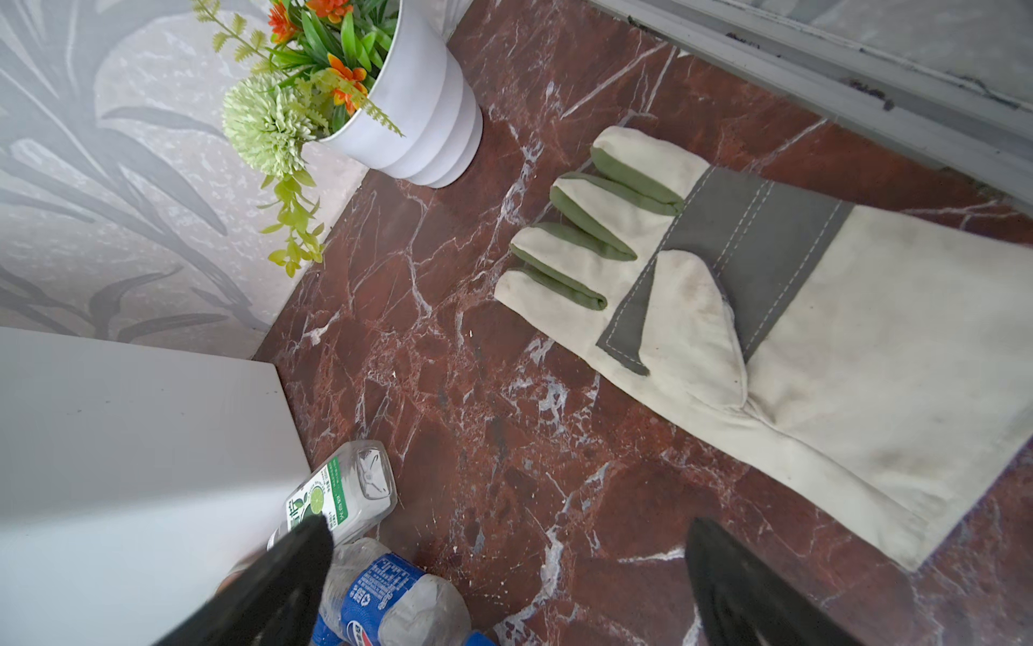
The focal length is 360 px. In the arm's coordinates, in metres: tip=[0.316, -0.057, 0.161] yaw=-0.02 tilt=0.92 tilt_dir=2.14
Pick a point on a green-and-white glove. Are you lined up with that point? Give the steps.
Green-and-white glove: at (855, 384)
Where the gripper would land if lowered straight down: (653, 473)
Offset right in the image ≈ 0.095 m
Offset up in the image ≈ 0.043 m
Image right, in the arm's axes = (cos(yaw), sin(yaw)) = (cos(-0.02), sin(-0.02)) = (1.000, -0.020)
Image up, in the arm's axes = (-sin(yaw), cos(yaw)) = (0.020, 1.000)
Move = offset right × image right + offset up × image up = 0.095 × (1.000, -0.020) + 0.043 × (0.020, 1.000) = (0.096, 0.041) m
Goal = tip + move = (0.316, -0.057) + (0.096, 0.041) = (0.412, -0.016) m
Distance to move = √(0.096² + 0.041²) = 0.104 m
Lined up (within 0.02 m)? 0.104 ≥ 0.02, so no
